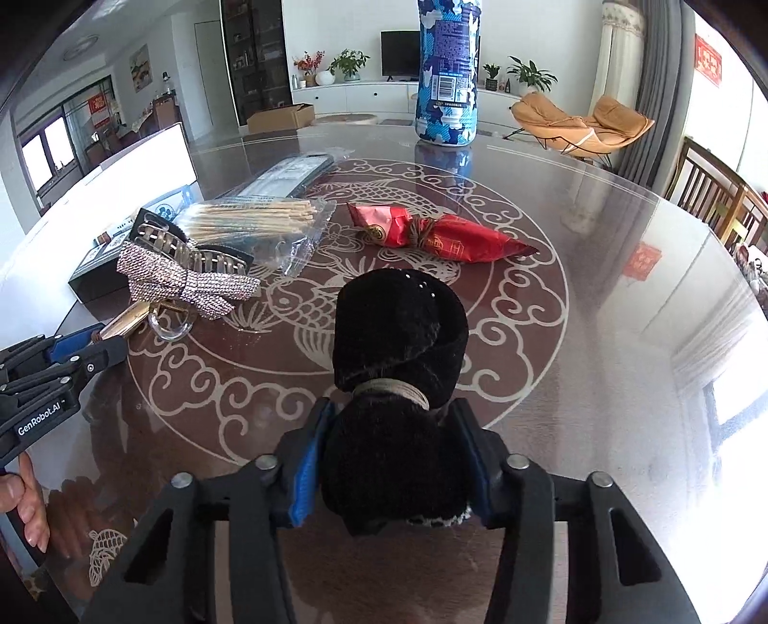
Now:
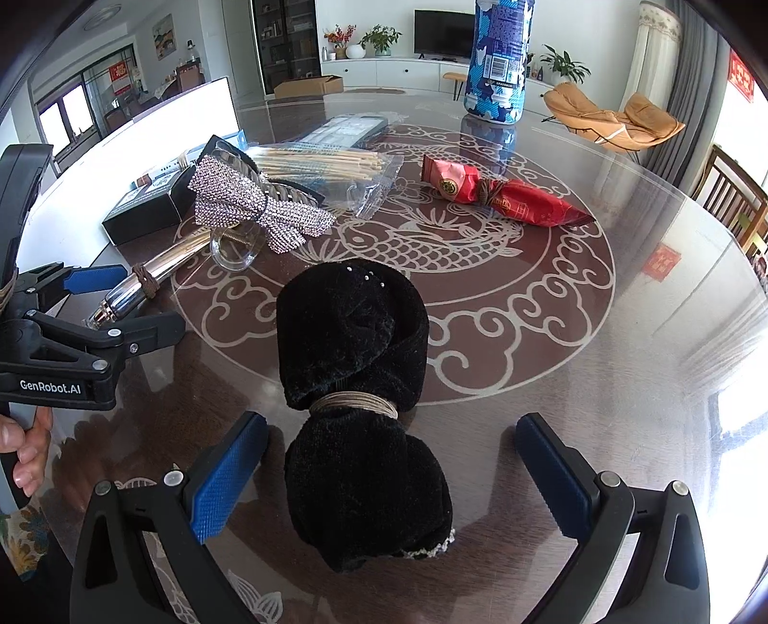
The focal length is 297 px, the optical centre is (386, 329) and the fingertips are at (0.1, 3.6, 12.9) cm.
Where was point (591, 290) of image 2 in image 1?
[538, 330]
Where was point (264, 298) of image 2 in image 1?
[198, 367]
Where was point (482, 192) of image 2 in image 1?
[412, 234]
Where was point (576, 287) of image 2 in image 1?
[518, 330]
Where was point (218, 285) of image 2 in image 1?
[162, 353]
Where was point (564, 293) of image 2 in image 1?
[502, 339]
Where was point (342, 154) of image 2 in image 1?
[274, 206]
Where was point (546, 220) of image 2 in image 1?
[483, 256]
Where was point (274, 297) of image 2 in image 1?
[207, 367]
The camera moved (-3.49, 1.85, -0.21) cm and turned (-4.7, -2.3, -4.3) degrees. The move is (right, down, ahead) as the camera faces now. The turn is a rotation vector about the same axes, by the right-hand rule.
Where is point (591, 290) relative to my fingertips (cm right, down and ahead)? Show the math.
Match in image 1: (538, 330)
Lens distortion: too large to triangulate
Depth ≈ 14.7 cm
Right of the camera ≈ 12.4 cm
Down from the camera ≈ -2.3 cm
From the fingertips = (right, down, depth) - fingertips = (12.4, -2.3, 14.7) - (0.1, 3.6, 12.9) = (12.3, -5.9, 1.8) cm
Is that point where the fingertips would close? no
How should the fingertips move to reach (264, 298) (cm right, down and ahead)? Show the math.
Match in image 1: (198, 367)
Lens distortion: too large to triangulate
Depth ≈ 14.6 cm
Right of the camera ≈ -6.5 cm
Down from the camera ≈ -1.6 cm
From the fingertips = (right, down, depth) - fingertips = (-6.5, -1.6, 14.6) - (0.1, 3.6, 12.9) = (-6.6, -5.2, 1.7) cm
Is that point where the fingertips would close? no
